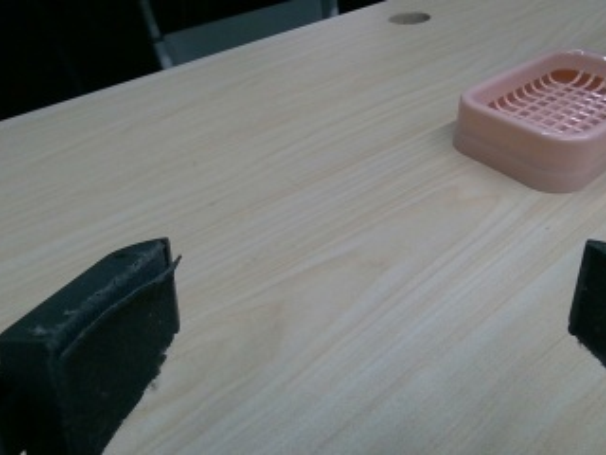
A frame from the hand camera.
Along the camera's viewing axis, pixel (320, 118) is 315 millimeters out.
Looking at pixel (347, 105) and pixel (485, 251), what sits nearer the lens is pixel (485, 251).
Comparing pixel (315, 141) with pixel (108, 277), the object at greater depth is pixel (315, 141).
